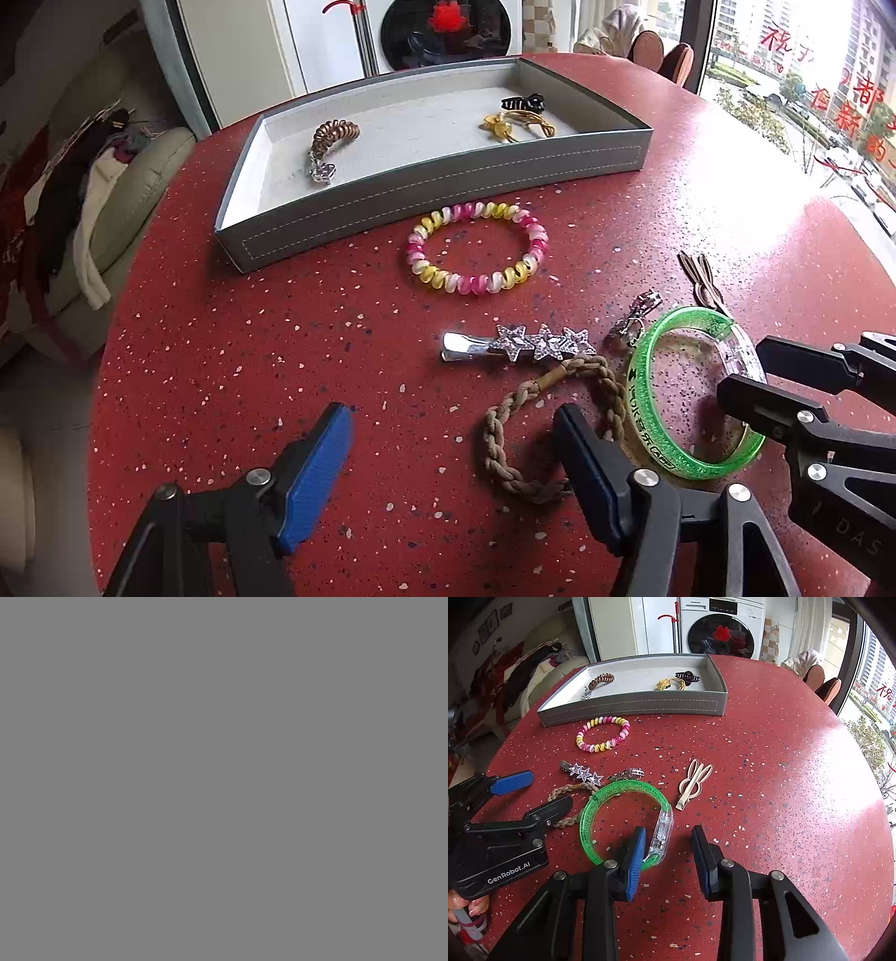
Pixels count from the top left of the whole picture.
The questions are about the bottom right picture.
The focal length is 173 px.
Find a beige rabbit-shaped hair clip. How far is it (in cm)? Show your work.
Pixel: (694, 783)
Edge pixels: (682, 780), (701, 790)
Size in the image = sqrt((701 - 682)^2 + (790 - 780)^2) = 21 px
Physical size: about 2.0 cm
Depth = focal length * physical size / size in the image = 173 * 2.0 / 21 = 16.5 cm
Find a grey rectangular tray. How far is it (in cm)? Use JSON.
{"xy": [632, 704], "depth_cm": 20.2}
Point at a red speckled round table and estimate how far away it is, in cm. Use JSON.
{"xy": [784, 765], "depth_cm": 16.0}
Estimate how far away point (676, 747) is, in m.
0.18
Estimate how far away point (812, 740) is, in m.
0.18
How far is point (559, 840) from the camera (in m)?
0.13
